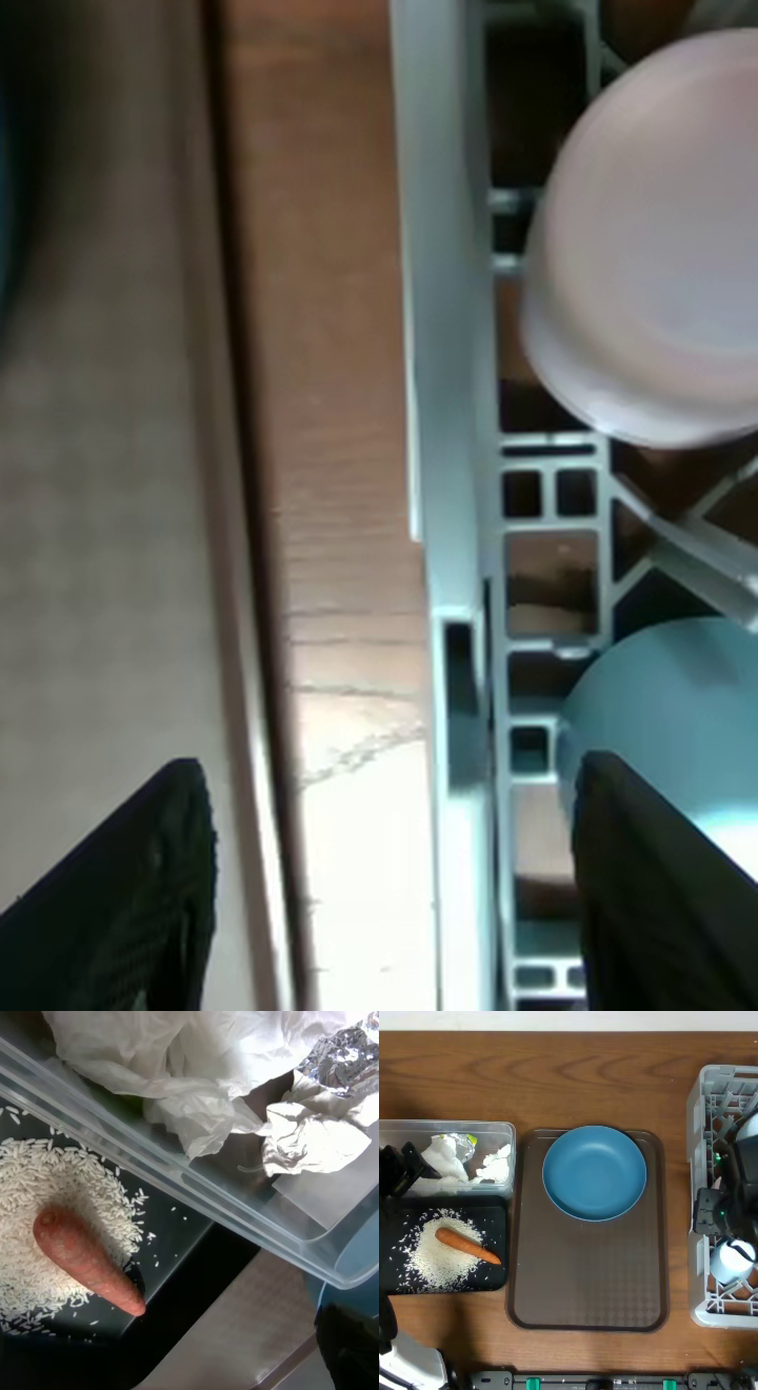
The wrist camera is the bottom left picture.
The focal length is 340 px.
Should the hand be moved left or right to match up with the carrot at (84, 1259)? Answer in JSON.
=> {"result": "left"}
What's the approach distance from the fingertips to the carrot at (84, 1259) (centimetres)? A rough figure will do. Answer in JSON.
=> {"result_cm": 9}
